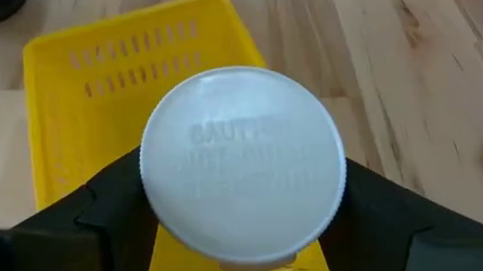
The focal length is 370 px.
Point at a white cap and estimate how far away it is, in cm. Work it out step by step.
Position in the image: (243, 155)
Endpoints: (150, 118), (335, 211)
Span in pixels = √((335 - 150)² + (211 - 118)²) = 207 px
Actual span ≈ 4.3 cm
Depth = focal length · actual span / span in pixels = 370 · 4.3 / 207 = 7.7 cm
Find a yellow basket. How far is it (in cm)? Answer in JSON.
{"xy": [105, 67], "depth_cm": 21.1}
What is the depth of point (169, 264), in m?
0.184
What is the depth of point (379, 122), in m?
0.224
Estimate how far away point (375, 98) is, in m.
0.233
